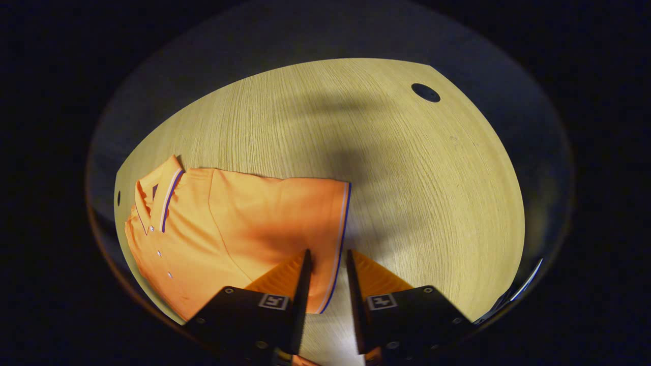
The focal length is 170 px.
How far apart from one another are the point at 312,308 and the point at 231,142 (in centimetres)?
23.9

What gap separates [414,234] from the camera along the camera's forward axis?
15.1 cm

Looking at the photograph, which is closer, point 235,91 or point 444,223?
point 444,223

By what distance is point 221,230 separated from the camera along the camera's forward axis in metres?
0.151

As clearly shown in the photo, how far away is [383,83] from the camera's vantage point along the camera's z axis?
7.78 inches

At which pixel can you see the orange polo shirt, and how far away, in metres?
[224,239], 0.148 metres

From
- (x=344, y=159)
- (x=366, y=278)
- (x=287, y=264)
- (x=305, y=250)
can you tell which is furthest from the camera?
(x=344, y=159)

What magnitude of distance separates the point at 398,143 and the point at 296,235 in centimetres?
16.2

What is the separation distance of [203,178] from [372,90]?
26.8 centimetres

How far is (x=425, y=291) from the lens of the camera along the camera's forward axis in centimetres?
6.2

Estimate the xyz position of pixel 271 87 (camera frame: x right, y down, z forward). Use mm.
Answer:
(-83, -170, 192)

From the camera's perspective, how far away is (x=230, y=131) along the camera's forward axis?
6.86 inches

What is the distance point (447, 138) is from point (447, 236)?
0.501 feet

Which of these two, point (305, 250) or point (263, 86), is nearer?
point (305, 250)

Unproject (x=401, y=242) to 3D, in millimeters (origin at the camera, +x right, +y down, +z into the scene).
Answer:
(78, 66, 149)

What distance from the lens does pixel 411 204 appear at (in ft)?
0.519

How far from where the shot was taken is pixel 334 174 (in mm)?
166

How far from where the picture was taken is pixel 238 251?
147mm
